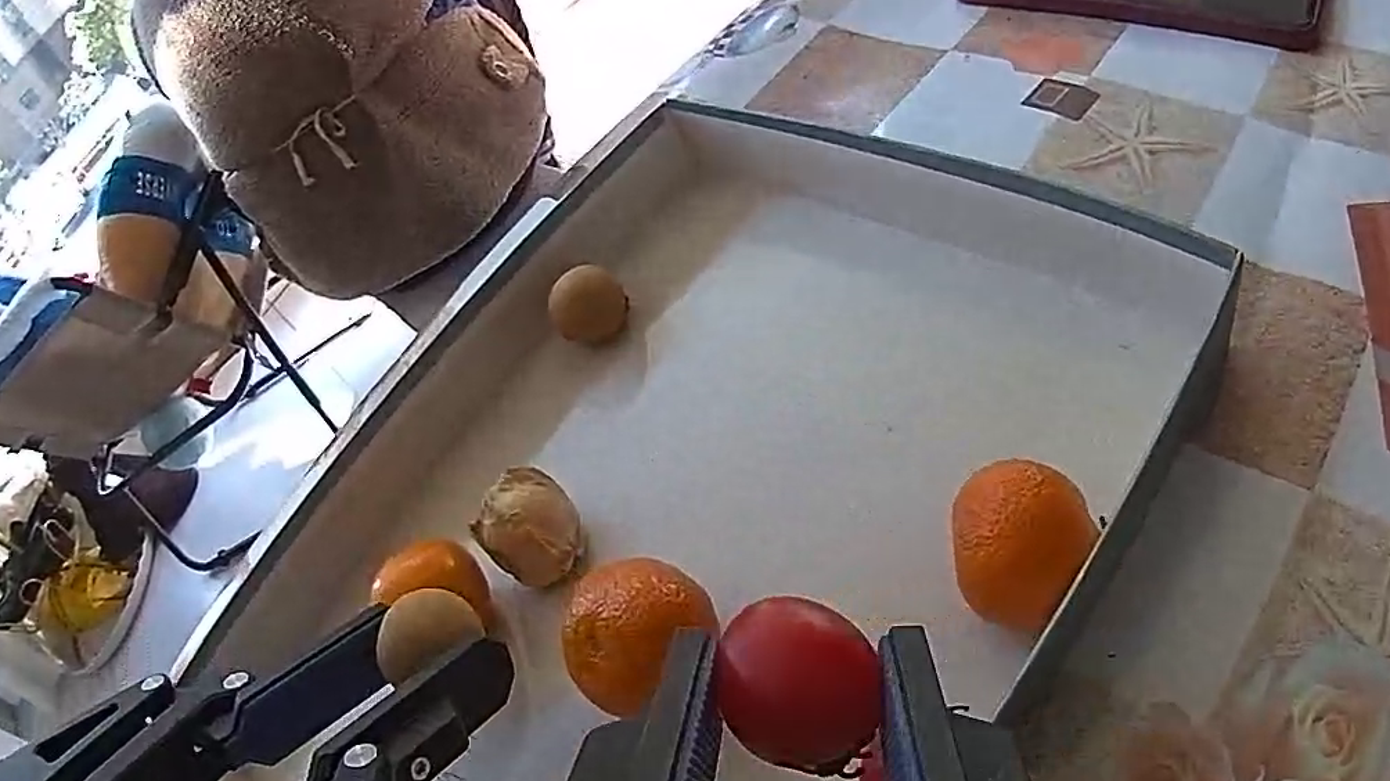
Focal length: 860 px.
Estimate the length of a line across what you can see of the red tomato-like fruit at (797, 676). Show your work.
Real span ≈ 2.4 cm
Edges: (797, 597), (797, 769)
Span in the image = 769 - 597 = 172 px
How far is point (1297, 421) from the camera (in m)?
0.191
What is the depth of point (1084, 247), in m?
0.219
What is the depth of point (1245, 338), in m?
0.209
